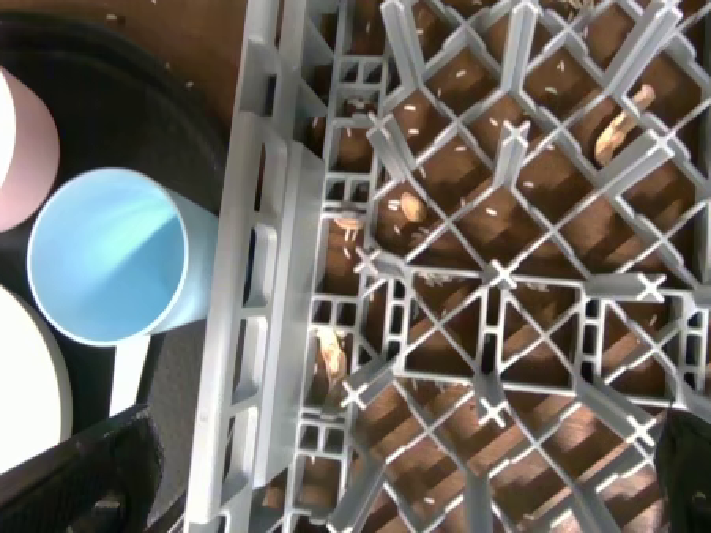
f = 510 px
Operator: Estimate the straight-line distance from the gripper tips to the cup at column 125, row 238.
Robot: 0.23 metres
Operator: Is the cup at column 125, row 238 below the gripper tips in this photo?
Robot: no
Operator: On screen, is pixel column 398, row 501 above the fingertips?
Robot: no
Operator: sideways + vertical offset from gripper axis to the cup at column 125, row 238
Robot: left by 0.15 metres, down by 0.04 metres
